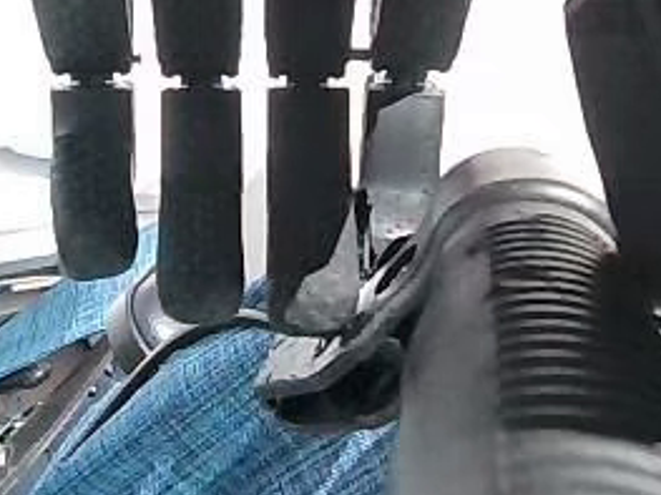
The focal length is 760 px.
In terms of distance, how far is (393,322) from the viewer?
0.330ft

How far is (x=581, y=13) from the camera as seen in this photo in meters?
0.069

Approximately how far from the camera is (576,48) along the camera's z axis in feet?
0.233

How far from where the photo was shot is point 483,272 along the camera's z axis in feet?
0.263

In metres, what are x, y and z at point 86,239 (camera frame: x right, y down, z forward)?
(-0.042, -0.001, 0.128)

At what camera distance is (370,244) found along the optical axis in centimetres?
12.3

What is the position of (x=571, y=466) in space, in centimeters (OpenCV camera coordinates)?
(1.7, 1.5, 5.6)

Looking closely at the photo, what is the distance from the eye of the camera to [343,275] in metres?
0.119

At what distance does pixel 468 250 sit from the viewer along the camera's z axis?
8.7 cm

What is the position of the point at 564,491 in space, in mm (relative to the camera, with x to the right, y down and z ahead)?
(16, 16, 54)

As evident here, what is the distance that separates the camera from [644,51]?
6.5 centimetres

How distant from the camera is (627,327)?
0.233 ft
